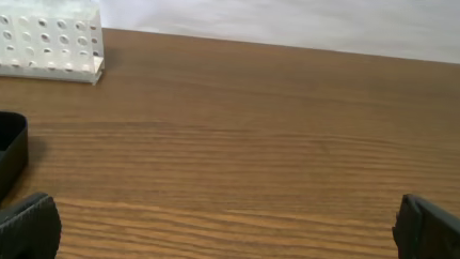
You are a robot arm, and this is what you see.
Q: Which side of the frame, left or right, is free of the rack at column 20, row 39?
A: Right.
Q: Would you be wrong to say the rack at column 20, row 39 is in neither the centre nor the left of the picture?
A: Yes.
